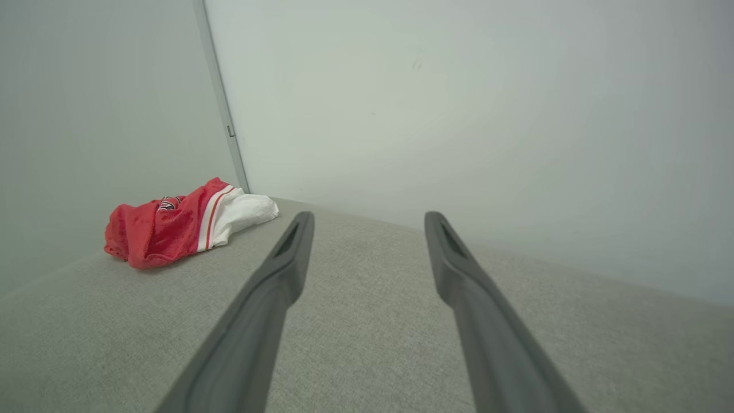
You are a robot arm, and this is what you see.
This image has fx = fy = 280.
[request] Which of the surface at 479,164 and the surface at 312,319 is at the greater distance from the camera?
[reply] the surface at 479,164
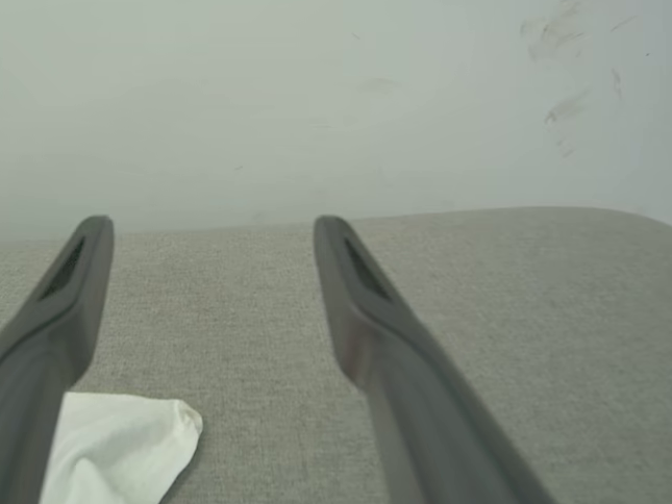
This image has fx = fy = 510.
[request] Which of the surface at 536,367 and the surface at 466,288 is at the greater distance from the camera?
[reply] the surface at 466,288
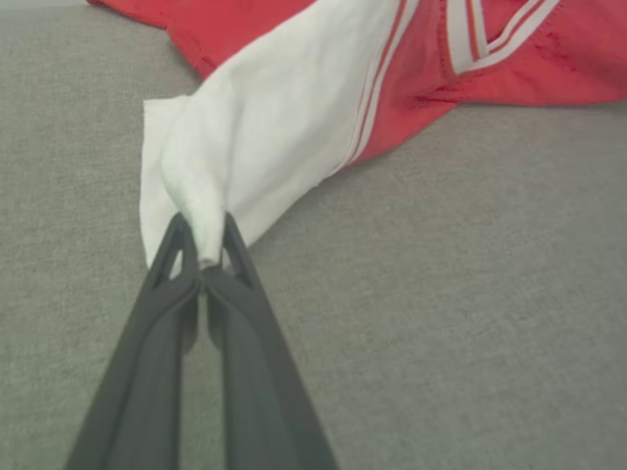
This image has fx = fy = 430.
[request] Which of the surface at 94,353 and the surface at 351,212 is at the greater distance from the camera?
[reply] the surface at 351,212
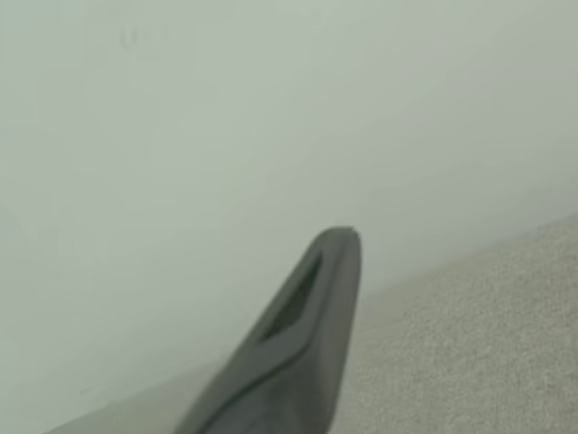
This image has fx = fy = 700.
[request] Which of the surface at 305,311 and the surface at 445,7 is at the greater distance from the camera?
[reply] the surface at 445,7
